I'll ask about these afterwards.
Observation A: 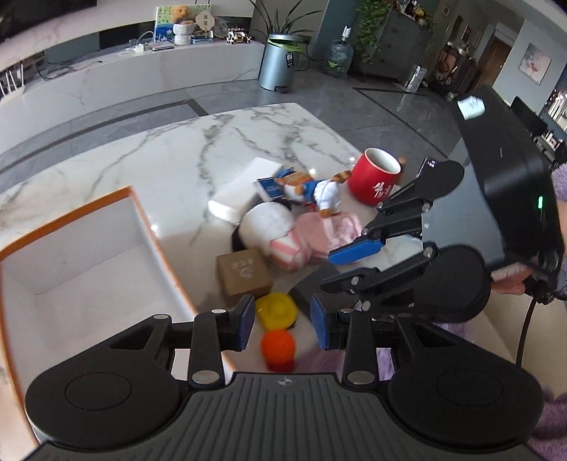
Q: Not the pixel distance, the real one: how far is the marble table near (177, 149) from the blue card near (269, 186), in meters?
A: 0.240 m.
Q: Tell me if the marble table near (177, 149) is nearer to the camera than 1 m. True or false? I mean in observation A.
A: True.
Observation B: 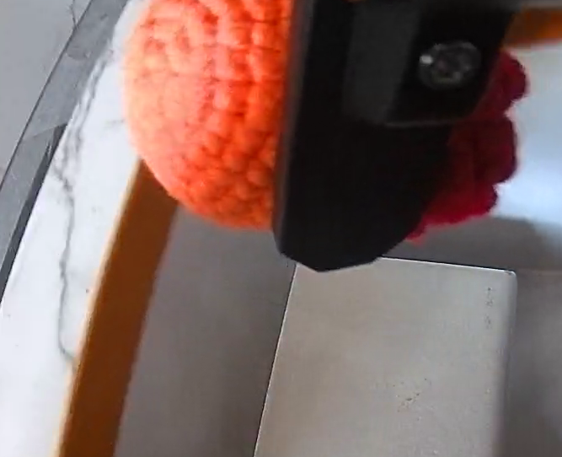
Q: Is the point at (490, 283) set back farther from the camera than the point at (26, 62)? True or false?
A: False.
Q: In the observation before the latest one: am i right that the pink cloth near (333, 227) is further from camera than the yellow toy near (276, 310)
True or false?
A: True.
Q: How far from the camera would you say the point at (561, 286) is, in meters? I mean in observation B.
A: 0.175 m.
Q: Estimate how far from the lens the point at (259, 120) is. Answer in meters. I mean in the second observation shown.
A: 0.057 m.
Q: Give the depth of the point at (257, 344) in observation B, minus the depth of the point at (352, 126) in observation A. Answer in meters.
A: -1.444 m.
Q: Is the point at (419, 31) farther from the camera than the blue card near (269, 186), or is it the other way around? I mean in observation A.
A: The point at (419, 31).
